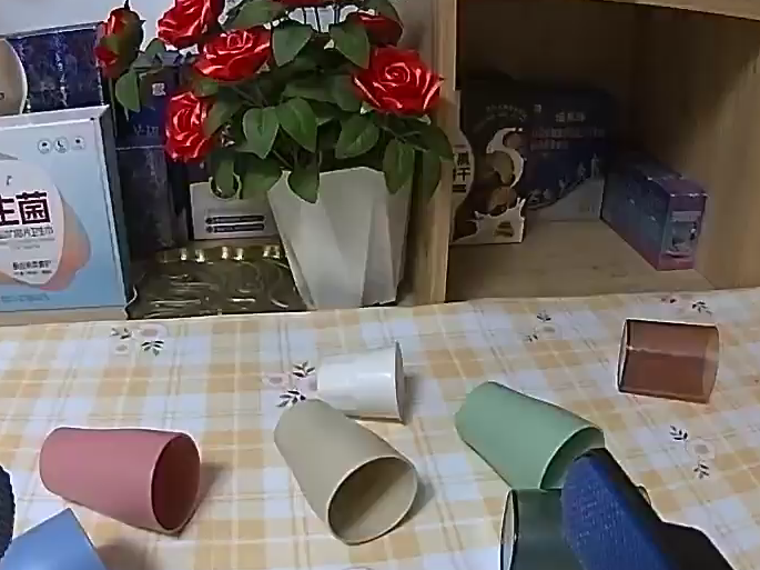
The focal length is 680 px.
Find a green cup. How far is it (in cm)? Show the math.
Location: (525, 437)
Edge pixels: (491, 465), (550, 403)
Apparent span = √((550 − 491)² + (465 − 403)²) = 86 px
Physical span ≈ 6.1 cm
Depth = focal length × physical span / apparent span = 680 × 6.1 / 86 = 48.2 cm
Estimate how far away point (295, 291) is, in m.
0.84
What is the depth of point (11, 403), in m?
0.60
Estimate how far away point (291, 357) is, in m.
0.66
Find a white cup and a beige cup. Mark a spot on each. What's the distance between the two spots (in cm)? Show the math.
White cup: at (365, 387), depth ≈ 53.7 cm
Beige cup: at (328, 462), depth ≈ 43.7 cm
Offset in the image plane ≈ 4.8 cm
Depth offset = 53.7 − 43.7 = 10.0 cm
Total distance = √(offset in the image plane² + depth offset²) = √(4.8² + 10.0²) = 11.1 cm
